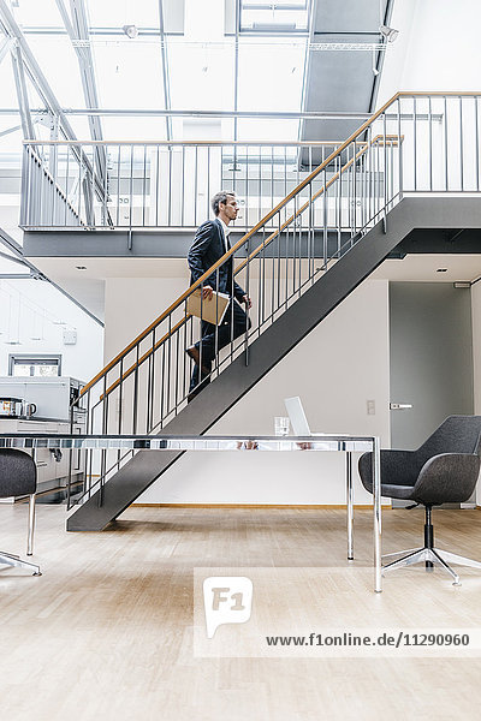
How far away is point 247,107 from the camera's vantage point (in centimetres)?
1068

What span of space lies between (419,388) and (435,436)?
3.03m

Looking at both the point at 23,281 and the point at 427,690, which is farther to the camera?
the point at 23,281

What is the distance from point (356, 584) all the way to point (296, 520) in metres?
2.78

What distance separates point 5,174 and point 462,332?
7788 millimetres

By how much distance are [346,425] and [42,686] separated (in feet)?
18.5

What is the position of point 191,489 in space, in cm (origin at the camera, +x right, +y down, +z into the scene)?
(-51, 137, 728)

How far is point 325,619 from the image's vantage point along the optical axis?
282 cm

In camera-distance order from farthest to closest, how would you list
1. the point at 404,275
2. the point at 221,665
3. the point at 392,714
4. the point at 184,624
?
1. the point at 404,275
2. the point at 184,624
3. the point at 221,665
4. the point at 392,714

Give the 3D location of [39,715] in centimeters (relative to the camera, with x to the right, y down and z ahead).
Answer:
(-52, 92, 179)

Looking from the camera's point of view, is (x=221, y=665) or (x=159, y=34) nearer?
(x=221, y=665)

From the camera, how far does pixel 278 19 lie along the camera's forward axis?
9.70 metres

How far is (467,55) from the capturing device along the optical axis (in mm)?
7102

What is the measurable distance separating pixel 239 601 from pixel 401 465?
1730 mm

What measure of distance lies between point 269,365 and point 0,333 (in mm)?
8551

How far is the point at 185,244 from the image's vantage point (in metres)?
6.62

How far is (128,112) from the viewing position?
757 cm

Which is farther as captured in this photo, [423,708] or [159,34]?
[159,34]

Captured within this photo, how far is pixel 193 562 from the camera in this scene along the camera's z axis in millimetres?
4145

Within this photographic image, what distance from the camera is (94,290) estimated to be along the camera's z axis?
8258 millimetres

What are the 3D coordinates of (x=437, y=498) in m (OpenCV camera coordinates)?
(1.08, 0.75, 3.77)

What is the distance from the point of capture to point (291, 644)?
2479 mm

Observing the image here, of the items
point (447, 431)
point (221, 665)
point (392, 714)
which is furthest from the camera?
point (447, 431)
